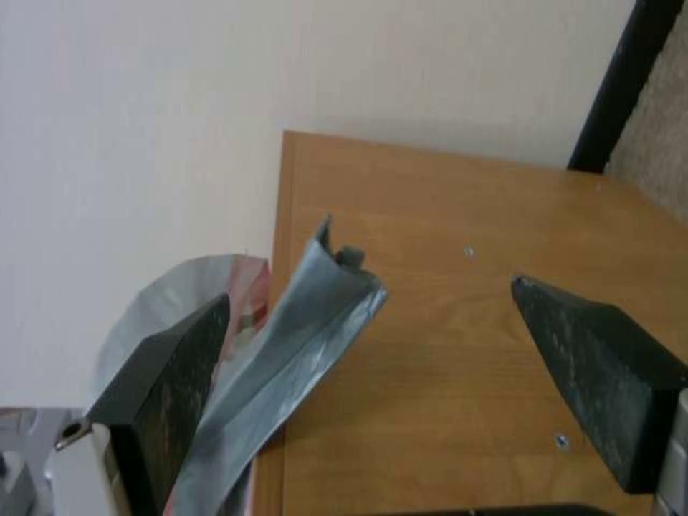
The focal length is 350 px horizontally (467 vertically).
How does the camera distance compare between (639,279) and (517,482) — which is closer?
(517,482)

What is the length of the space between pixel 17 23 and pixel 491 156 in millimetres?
530

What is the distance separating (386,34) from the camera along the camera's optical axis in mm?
383

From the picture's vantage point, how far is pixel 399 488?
0.16 metres

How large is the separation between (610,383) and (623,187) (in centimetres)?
48.7

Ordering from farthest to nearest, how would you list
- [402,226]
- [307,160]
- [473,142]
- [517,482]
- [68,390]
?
1. [68,390]
2. [473,142]
3. [307,160]
4. [402,226]
5. [517,482]

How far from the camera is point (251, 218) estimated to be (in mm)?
463

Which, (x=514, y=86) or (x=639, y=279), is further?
(x=514, y=86)

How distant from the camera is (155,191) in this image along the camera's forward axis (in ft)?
1.42

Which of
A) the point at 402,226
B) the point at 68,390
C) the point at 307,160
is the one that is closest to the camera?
the point at 402,226

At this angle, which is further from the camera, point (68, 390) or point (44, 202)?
point (68, 390)

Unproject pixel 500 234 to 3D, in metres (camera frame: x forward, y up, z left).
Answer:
(0.336, 0.017, -0.148)

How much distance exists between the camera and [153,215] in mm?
446

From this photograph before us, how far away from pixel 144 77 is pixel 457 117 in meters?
0.36

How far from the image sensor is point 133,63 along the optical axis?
0.37 meters

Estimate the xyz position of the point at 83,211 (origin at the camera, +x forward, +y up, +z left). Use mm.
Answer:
(434, 44, 327)

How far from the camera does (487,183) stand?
0.41 metres

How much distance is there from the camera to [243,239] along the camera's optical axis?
1.557 ft

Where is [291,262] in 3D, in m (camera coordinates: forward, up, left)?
(0.257, -0.002, 0.040)

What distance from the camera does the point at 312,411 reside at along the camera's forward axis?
181 millimetres

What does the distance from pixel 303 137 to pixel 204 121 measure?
0.373ft

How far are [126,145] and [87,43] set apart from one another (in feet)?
0.27

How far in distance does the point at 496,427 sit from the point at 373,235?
148mm
